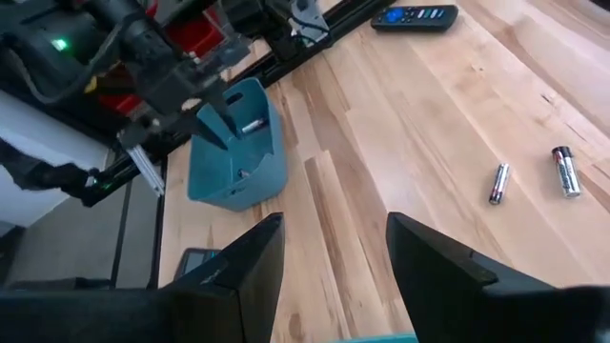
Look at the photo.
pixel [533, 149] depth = 33 cm.
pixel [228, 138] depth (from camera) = 60 cm.
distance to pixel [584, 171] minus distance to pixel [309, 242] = -12 cm.
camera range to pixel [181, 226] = 57 cm.
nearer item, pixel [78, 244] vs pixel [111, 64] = Pixel [111, 64].
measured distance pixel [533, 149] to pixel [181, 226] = 54 cm.
